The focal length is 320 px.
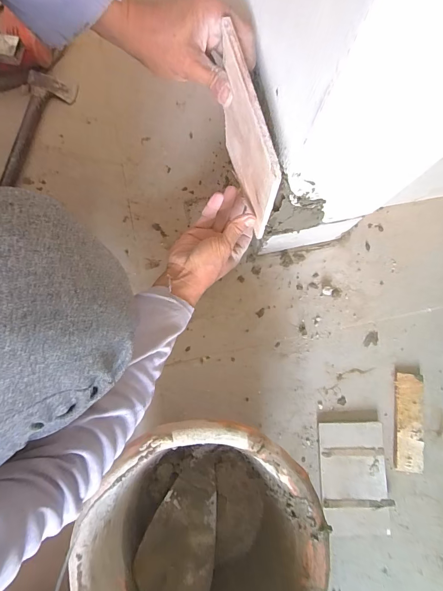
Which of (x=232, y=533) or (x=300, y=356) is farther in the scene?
(x=300, y=356)

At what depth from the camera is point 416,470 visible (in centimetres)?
47.0

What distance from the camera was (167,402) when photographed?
1.626 ft

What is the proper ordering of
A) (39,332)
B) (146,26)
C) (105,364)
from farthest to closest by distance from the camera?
(146,26), (105,364), (39,332)

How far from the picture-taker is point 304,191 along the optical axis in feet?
1.105

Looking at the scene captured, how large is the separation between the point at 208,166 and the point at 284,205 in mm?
247

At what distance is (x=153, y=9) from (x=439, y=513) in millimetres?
714

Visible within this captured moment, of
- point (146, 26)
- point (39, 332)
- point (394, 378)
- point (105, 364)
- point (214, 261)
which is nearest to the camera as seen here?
point (39, 332)

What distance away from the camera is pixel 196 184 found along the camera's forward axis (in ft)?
1.806

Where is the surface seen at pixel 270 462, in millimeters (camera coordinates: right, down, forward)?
(52, 176, 335)

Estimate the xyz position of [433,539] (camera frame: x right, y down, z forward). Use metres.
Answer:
(0.310, 0.357, 0.463)

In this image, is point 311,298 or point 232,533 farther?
point 311,298

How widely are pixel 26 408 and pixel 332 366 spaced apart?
0.448 metres

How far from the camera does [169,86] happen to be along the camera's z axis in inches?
22.72

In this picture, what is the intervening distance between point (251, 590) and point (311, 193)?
0.452 m

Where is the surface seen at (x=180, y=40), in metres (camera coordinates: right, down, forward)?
(-0.038, -0.233, 0.290)

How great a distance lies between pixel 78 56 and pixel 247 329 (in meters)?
0.568

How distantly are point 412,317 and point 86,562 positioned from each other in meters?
0.541

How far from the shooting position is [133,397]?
31.2 cm

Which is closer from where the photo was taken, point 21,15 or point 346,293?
point 21,15

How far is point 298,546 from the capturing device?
0.334m

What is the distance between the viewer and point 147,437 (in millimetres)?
332

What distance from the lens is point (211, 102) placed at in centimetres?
57.5
